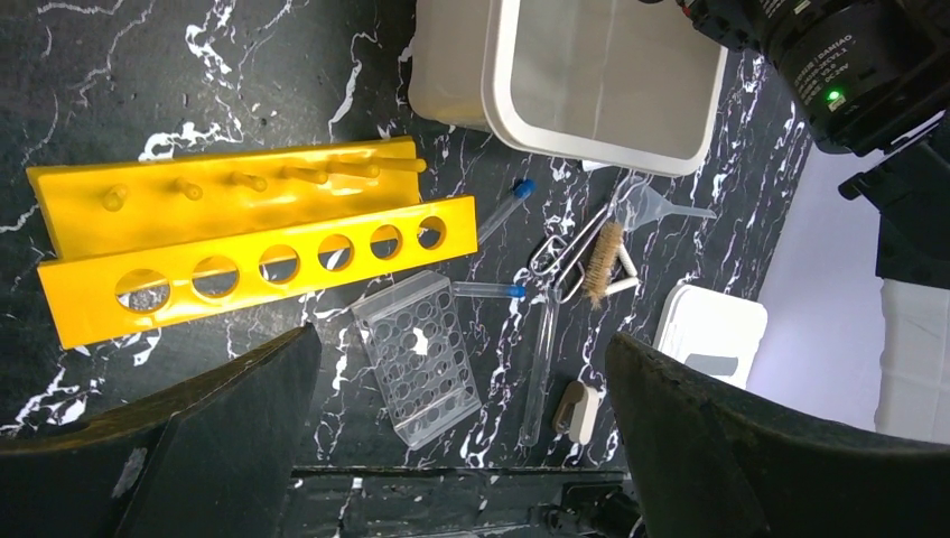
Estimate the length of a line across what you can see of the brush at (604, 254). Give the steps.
Physical size ≈ 8.9 cm
Opposite edges: (590, 298), (616, 222)
Size in pixels = √((616 − 590)² + (298 − 222)²) = 80 px
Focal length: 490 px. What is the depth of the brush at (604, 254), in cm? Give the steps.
Depth = focal length × physical size / size in pixels = 490 × 8.9 / 80 = 54.5 cm
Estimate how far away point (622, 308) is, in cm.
59.5
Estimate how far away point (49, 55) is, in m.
0.26
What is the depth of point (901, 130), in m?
0.22
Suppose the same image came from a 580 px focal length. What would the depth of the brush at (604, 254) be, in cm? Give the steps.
Depth = focal length × physical size / size in pixels = 580 × 8.9 / 80 = 64.5 cm
